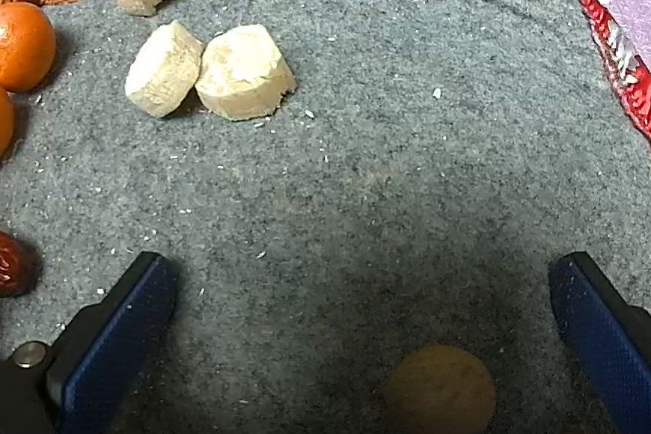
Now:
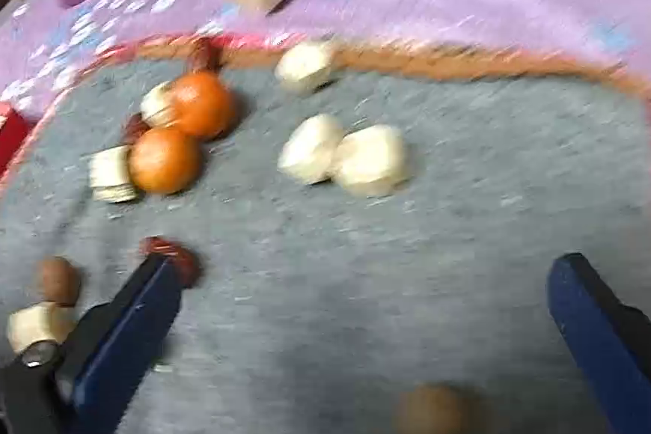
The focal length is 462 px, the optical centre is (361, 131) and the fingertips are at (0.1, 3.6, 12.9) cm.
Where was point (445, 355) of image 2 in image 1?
[412, 309]
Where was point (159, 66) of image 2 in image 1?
out of view
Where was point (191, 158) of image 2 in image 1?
[8, 112]
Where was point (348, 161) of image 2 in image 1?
[219, 67]
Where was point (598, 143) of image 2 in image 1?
[522, 22]
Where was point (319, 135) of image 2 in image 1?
[173, 40]
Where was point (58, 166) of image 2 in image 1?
out of view
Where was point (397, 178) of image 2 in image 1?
[286, 83]
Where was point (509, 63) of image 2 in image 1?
out of view
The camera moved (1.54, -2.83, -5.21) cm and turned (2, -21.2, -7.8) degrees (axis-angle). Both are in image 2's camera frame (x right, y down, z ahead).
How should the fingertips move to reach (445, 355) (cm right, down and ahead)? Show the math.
In image 1: (412, 309)
Lens distortion: significant, but it mostly cancels in the depth
Corrected for the turn = (412, 309) rotated by (-2, 21.2, 7.8) degrees = (572, 367)
Shift in x = 572 - 445 = 127 px
Pixels from centre = 572 - 361 = 211 px
Depth = (focal length × move right - pixels from centre × move ahead) / shift = (462 × 1.54 - 211 × (-5.21)) / 127 = (711.48 - (-1099.31)) / 127 = 1810.79 / 127 = 14.3 cm
Right of the camera ≈ 2.9 cm
Down from the camera ≈ 7.7 cm
From the fingertips = (right, down, depth) - fingertips = (2.9, 7.7, 14.3) - (0.1, 3.6, 12.9) = (2.8, 4.1, 1.4) cm
Between the fingers? no
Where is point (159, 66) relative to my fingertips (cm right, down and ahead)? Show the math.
In image 1: out of view, so can't triangulate
Depth ≈ 28.6 cm
Right of the camera ≈ -13.5 cm
Down from the camera ≈ -4.3 cm
From the fingertips = (right, down, depth) - fingertips = (-13.5, -4.3, 28.6) - (0.1, 3.6, 12.9) = (-13.6, -7.9, 15.7) cm
Between the fingers? no
